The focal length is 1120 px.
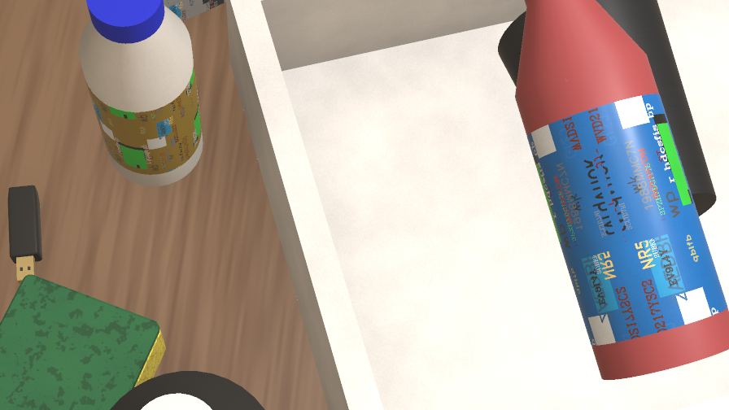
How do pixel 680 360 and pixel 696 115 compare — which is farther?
pixel 696 115

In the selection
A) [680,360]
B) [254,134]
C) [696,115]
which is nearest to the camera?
[680,360]

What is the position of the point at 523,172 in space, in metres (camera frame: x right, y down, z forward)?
(0.083, -0.017, 0.580)

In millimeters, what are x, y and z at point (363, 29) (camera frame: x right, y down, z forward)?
(-1, -90, 576)

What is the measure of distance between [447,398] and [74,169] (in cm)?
21.9

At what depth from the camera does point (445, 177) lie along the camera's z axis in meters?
0.575

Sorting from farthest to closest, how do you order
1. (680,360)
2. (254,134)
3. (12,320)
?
(254,134) → (12,320) → (680,360)

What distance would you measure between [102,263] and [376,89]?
6.63 inches

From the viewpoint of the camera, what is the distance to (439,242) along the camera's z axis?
561 millimetres

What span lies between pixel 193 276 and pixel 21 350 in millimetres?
93

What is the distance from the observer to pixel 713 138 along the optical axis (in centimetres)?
59.7

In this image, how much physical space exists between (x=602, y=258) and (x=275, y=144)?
0.494 ft

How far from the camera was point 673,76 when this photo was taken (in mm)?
529

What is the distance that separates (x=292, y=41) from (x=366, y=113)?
55mm

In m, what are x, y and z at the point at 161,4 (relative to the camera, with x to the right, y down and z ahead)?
(-0.081, -0.080, 0.448)

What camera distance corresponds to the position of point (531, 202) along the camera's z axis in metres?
0.574

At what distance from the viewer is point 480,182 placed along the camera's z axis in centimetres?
57.6

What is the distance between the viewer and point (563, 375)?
540 millimetres

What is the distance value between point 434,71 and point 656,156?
173 millimetres

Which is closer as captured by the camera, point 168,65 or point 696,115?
point 168,65

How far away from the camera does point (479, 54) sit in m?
0.605

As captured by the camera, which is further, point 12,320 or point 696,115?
point 696,115

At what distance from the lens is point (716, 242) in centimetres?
57.4
